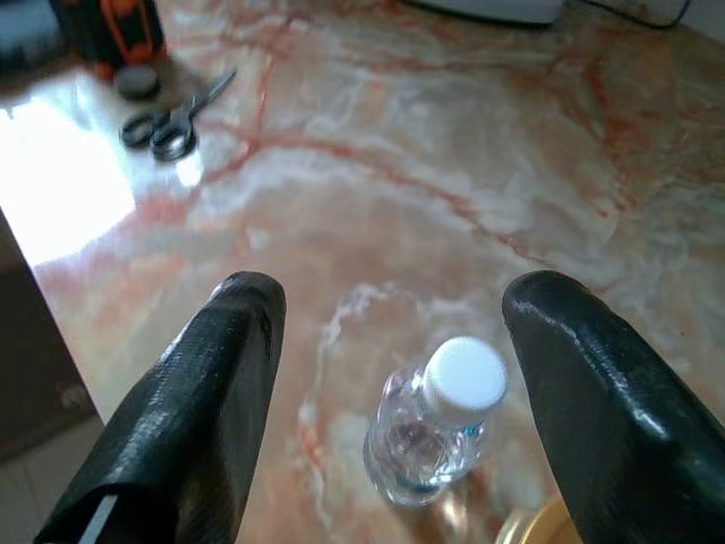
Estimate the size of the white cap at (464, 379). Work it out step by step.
Physical size ≈ 3.2 cm
Edges: (440, 416), (488, 345)
Apparent size = √((488 - 440)² + (416 - 345)²) = 86 px
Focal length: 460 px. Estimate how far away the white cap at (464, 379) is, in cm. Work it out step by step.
Depth = focal length × physical size / apparent size = 460 × 3.2 / 86 = 17.1 cm
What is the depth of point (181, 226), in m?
0.36
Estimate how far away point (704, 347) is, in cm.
34.4
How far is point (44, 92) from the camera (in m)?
0.43
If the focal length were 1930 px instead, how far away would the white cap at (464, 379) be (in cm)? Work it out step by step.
Depth = focal length × physical size / apparent size = 1930 × 3.2 / 86 = 71.8 cm
